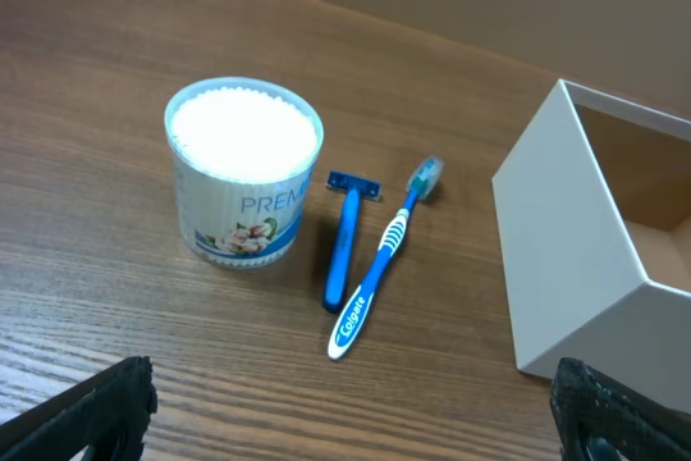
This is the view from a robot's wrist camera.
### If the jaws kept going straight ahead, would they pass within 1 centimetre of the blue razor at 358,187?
No

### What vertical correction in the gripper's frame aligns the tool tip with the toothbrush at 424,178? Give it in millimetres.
Down by 32 millimetres

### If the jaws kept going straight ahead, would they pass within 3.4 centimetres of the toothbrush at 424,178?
No

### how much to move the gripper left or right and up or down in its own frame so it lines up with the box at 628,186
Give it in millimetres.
Right by 235 millimetres, down by 49 millimetres

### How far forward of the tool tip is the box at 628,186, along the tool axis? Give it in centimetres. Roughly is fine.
27 centimetres

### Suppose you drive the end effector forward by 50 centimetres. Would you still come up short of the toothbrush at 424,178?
No

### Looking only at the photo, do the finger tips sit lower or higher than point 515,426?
Higher

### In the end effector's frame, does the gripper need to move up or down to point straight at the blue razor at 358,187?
Down

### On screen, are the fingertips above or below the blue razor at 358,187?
Below

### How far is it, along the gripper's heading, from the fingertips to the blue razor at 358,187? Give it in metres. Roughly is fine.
0.23 metres

